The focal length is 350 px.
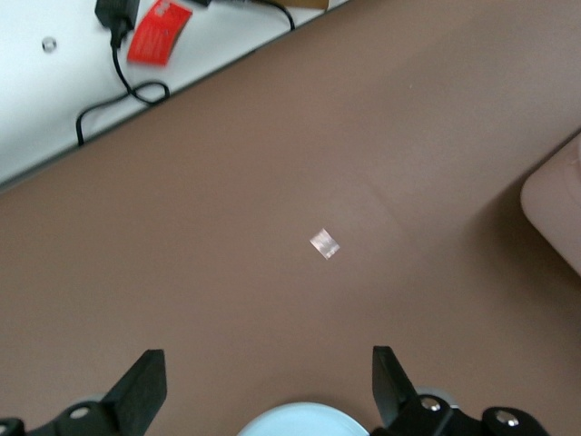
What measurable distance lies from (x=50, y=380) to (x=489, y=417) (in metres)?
0.452

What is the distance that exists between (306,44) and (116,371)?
501mm

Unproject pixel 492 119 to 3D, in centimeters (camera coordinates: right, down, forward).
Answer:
(28.6, -14.7, 50.1)

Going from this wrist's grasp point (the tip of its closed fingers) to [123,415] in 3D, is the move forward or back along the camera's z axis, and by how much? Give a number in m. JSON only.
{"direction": "back", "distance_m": 0.051}

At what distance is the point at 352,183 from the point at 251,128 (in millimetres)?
157

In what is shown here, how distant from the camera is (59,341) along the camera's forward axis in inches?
15.68

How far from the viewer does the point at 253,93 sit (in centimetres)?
49.6

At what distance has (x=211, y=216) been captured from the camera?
44.5 centimetres

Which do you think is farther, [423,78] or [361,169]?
[423,78]

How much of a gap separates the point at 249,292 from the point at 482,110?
0.416 meters

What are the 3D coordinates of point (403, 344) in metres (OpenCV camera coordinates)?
(0.130, 0.145, 0.413)

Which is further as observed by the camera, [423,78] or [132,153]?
[423,78]

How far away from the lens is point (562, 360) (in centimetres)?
41.6

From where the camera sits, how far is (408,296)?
428mm

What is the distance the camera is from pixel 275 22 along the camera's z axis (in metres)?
0.518

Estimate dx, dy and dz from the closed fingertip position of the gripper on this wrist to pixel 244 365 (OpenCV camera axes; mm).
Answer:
(-45, 101, 235)

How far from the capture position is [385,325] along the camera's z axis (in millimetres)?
418

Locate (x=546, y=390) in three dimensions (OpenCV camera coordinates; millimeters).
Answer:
(294, 195, 406)

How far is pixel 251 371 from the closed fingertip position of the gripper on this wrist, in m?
0.260

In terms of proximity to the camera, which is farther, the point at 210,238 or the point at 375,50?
the point at 375,50

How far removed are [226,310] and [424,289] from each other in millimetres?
241

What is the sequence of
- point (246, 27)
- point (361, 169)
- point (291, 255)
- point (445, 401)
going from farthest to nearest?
point (246, 27), point (361, 169), point (291, 255), point (445, 401)

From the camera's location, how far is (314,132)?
19.04 inches

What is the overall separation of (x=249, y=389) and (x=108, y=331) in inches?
6.91

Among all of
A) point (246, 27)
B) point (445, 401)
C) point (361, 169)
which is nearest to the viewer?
point (445, 401)

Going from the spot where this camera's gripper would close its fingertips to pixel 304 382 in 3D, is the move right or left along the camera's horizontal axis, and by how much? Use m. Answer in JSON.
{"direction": "right", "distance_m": 0.023}

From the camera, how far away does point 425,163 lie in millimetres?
478
